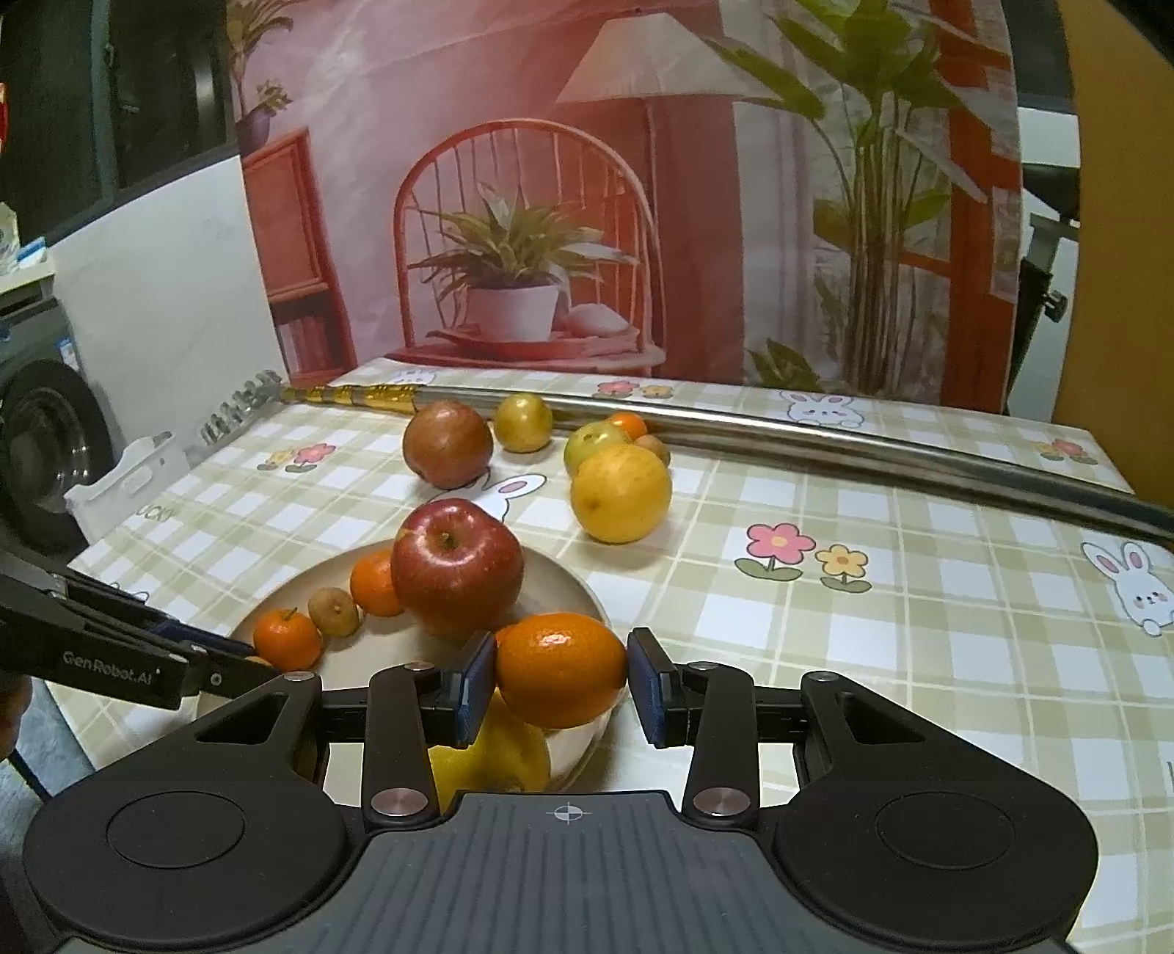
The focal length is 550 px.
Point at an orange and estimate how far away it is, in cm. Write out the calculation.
Pixel: (560, 664)
Edges: (561, 613), (561, 728)
Size in pixels = 728 - 613 = 115 px
True size ~ 2.9 cm
Distance from the camera = focal length * true size / size in pixels = 550 * 2.9 / 115 = 13.9 cm
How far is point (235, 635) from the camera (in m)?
0.245
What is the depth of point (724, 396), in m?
0.496
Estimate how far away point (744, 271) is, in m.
0.629
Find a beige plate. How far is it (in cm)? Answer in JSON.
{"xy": [381, 643], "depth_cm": 26.5}
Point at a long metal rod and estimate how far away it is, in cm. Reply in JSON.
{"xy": [874, 459], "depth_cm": 33.5}
